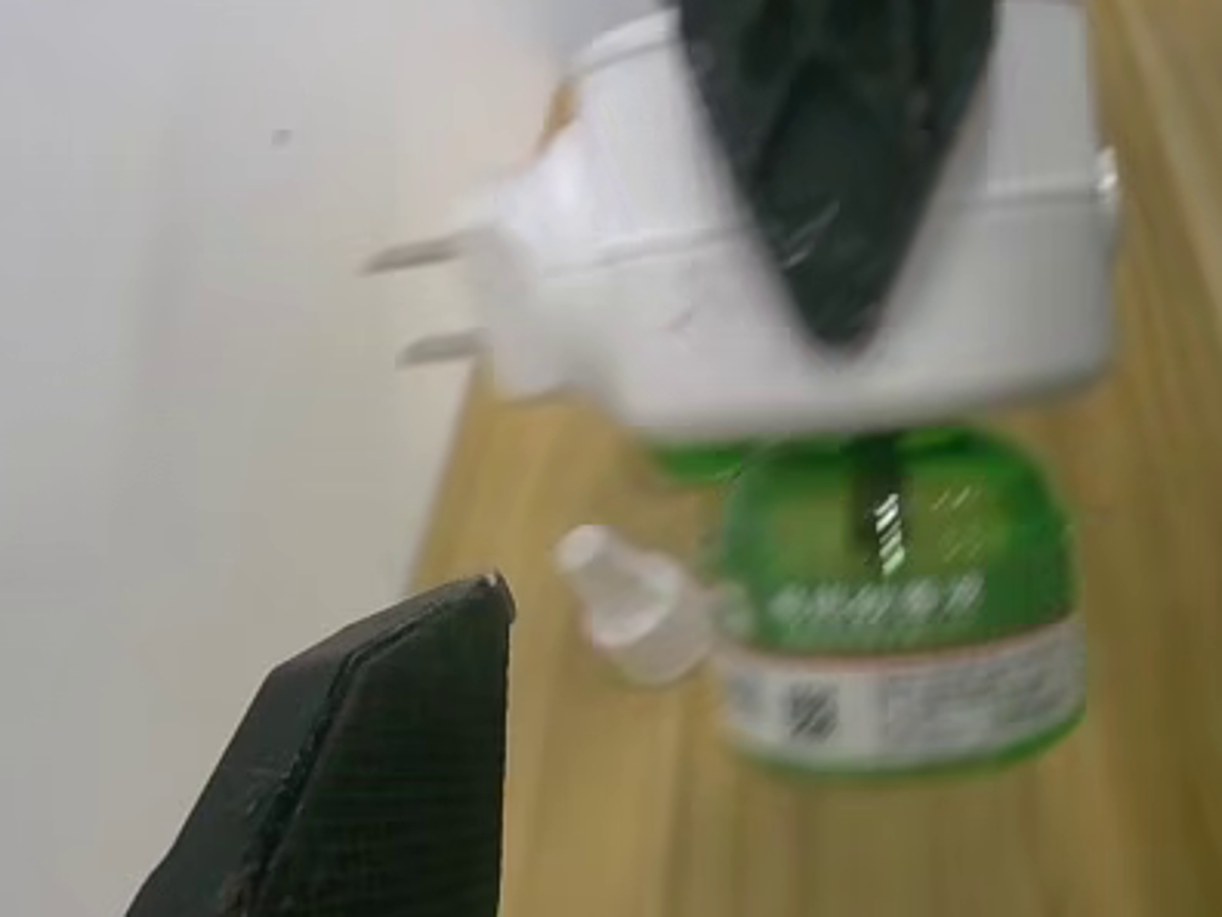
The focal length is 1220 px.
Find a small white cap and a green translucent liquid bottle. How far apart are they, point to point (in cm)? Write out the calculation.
Small white cap: pixel (649, 622), depth: about 30.0 cm
Green translucent liquid bottle: pixel (902, 637), depth: about 11.9 cm
Difference in the image plane: about 5.0 cm
Depth difference = 30.0 - 11.9 = 18.1 cm
Distance = sqrt(difference in the image plane^2 + depth difference^2) = sqrt(5.0^2 + 18.1^2) = 18.8 cm
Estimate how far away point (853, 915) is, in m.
0.244
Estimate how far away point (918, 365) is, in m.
0.106
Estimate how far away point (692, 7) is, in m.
0.100
